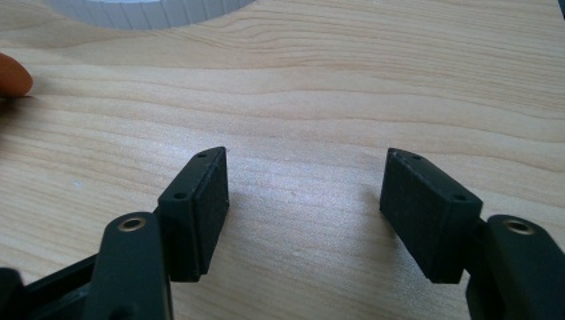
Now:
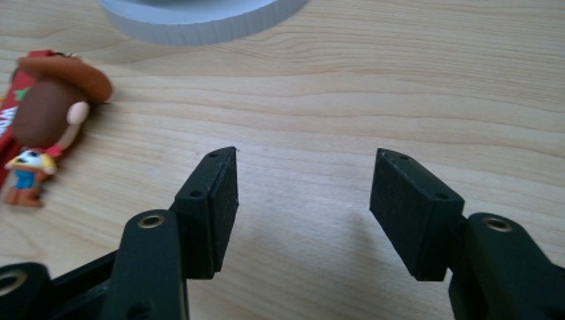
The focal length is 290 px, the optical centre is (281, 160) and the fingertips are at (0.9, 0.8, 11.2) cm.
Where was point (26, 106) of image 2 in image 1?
out of view
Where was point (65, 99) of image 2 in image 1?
out of view
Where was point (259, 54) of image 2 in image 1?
[217, 42]
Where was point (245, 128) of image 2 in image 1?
[198, 131]
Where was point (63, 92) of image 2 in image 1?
out of view
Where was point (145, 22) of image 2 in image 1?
out of view
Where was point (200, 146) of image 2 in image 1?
[141, 151]
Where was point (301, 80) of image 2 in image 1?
[265, 75]
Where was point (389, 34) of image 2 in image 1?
[365, 24]
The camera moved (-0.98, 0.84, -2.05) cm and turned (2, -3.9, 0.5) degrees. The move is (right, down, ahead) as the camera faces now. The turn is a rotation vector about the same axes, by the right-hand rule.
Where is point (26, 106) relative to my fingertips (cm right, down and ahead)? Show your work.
In image 1: out of view, so can't triangulate
Estimated depth ~ 13.0 cm
Right of the camera ~ -11.6 cm
Down from the camera ~ -2.5 cm
Offset = (right, down, depth) - fingertips = (-11.6, -2.5, 13.0) - (0.9, 0.8, 11.2) = (-12.5, -3.3, 1.8) cm
Between the fingers? no
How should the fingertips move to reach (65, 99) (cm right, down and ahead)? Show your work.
In image 1: out of view, so can't triangulate
Estimated depth ~ 13.3 cm
Right of the camera = (x - centre x) * depth / focal length = (65 - 281) * 13.3 / 290 = -9.9 cm
Down from the camera = (y - centre y) * depth / focal length = (99 - 160) * 13.3 / 290 = -2.8 cm
Offset = (right, down, depth) - fingertips = (-9.9, -2.8, 13.3) - (0.9, 0.8, 11.2) = (-10.8, -3.6, 2.1) cm
Between the fingers? no
